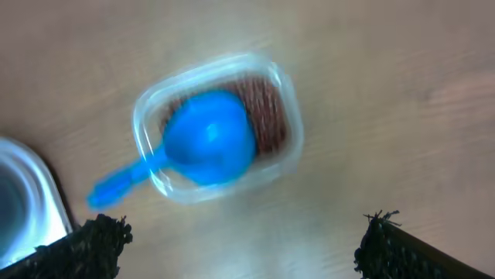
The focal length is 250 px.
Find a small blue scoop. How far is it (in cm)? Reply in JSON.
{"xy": [206, 146], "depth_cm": 27.1}
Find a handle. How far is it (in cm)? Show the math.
Location: (114, 187)
Endpoints: (88, 204), (164, 155)
Size in the image = √((164 - 88)² + (204 - 155)²) = 90 px
Real size ≈ 8.6 cm
Distance = focal length · real size / size in the image = 250 · 8.6 / 90 = 23.9 cm
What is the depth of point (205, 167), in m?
0.22
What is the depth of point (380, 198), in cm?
31.7
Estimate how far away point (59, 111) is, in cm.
31.8
